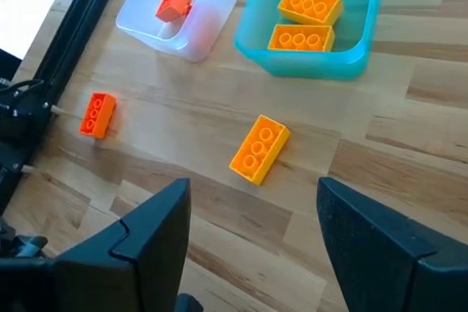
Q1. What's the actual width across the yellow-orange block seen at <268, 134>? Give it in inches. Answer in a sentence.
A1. The yellow-orange block seen at <268, 134> measures 1.4 inches across.

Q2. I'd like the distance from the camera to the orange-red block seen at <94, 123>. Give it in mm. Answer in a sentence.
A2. The orange-red block seen at <94, 123> sits 473 millimetres from the camera.

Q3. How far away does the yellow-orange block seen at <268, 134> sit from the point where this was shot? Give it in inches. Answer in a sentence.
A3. The yellow-orange block seen at <268, 134> appears at a camera distance of 13.6 inches.

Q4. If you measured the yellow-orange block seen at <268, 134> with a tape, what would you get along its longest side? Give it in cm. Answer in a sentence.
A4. In the real world, the longest dimension of the yellow-orange block seen at <268, 134> is about 6.5 centimetres.

